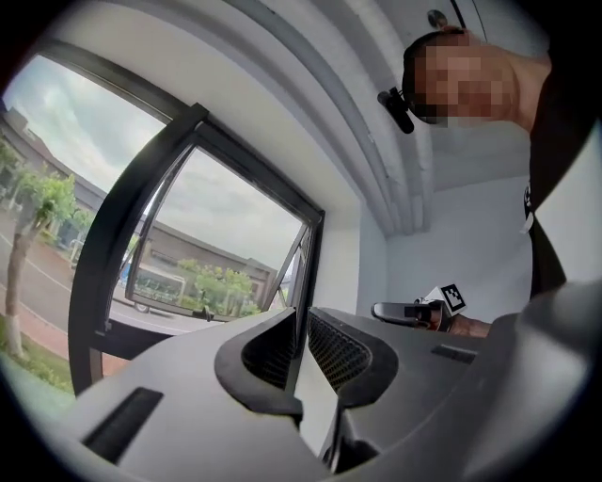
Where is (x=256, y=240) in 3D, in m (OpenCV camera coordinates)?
(-0.249, 0.002, 0.790)

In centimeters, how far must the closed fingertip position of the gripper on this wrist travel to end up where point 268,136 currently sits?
64.5

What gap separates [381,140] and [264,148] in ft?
1.994

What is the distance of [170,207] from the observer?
1.557 feet

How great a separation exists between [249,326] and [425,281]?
5.617ft

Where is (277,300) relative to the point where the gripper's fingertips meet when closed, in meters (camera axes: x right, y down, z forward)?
(-0.160, 0.345, 0.776)

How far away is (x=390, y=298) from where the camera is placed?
127.9cm

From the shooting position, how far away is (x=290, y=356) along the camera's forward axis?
0.089 meters

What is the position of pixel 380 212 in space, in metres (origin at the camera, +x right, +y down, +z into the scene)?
(0.731, -0.254, 1.184)

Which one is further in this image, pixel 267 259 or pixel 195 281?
pixel 267 259

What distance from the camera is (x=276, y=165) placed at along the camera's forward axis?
65.7 centimetres

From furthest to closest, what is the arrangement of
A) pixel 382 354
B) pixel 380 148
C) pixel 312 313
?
1. pixel 380 148
2. pixel 312 313
3. pixel 382 354

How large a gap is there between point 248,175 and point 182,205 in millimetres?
327

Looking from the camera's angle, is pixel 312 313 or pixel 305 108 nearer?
pixel 312 313

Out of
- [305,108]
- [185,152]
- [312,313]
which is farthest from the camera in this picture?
[305,108]

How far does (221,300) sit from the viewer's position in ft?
2.279

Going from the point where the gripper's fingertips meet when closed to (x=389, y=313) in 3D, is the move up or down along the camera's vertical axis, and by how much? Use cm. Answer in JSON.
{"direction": "down", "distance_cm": 7.0}

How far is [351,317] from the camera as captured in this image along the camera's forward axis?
0.079 m

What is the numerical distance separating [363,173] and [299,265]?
736 millimetres

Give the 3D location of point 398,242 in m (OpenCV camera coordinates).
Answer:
(1.145, 0.026, 1.469)

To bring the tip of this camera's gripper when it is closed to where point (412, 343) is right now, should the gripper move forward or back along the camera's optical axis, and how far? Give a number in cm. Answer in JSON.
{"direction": "back", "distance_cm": 6.5}

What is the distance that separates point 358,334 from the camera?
61mm

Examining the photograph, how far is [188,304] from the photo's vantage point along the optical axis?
57.3cm

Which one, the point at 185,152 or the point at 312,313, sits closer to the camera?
the point at 312,313

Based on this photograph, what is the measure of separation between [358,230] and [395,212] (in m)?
0.712

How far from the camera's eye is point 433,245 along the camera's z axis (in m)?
1.201

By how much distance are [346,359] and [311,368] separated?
765 mm
